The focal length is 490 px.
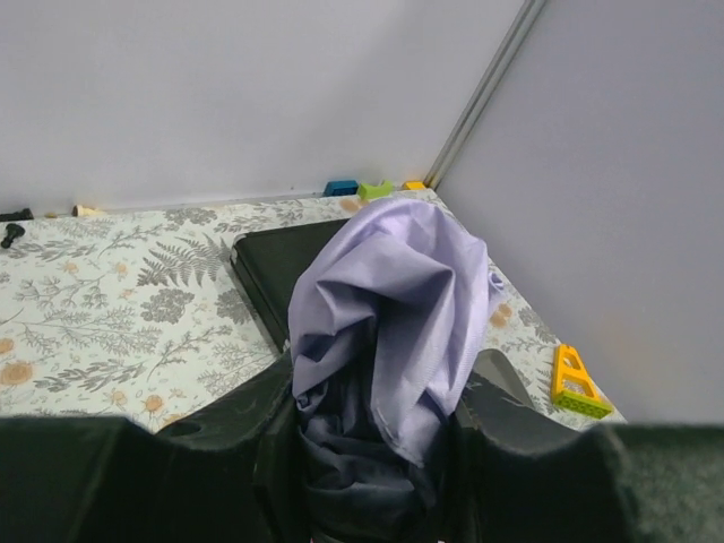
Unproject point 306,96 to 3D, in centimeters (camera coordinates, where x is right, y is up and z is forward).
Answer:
(-8.8, 27.8, 77.9)

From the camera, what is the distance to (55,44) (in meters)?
0.547

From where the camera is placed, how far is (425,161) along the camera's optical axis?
1.083 m

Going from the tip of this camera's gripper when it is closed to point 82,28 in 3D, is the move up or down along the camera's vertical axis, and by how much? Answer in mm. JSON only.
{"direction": "up", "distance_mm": 288}

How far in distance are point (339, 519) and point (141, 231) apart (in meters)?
0.722

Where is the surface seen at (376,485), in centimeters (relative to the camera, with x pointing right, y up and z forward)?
(0.3, -3.9, 8.9)

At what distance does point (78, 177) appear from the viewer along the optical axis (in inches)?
26.97

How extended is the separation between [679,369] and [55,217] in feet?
3.270

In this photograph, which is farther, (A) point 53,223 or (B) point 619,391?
(B) point 619,391

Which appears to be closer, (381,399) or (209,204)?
(381,399)

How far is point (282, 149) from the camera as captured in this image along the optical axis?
0.837 metres

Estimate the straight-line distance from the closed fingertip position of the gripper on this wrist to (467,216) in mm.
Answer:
971

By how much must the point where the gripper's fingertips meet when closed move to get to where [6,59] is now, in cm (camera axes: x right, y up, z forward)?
(-38.5, 24.8, 38.6)

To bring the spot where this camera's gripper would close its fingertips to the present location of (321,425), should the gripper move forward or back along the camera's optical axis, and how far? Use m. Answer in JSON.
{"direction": "back", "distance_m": 0.054}

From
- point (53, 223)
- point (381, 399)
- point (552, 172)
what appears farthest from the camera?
point (552, 172)

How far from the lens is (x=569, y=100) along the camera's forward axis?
0.855m

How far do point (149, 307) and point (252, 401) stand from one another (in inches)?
24.30

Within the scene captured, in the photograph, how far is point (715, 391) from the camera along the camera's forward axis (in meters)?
0.742

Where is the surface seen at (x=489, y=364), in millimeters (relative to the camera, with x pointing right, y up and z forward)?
(199, -146, 749)

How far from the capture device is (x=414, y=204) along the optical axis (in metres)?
0.104

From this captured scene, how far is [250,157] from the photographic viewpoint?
817 mm

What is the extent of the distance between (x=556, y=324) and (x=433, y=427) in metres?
0.939

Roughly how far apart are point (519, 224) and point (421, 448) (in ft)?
3.125

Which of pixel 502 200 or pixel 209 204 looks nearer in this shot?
pixel 209 204

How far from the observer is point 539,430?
0.236 feet

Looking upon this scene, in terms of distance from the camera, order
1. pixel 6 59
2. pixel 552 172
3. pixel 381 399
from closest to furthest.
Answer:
pixel 381 399, pixel 6 59, pixel 552 172

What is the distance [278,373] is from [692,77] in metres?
0.845
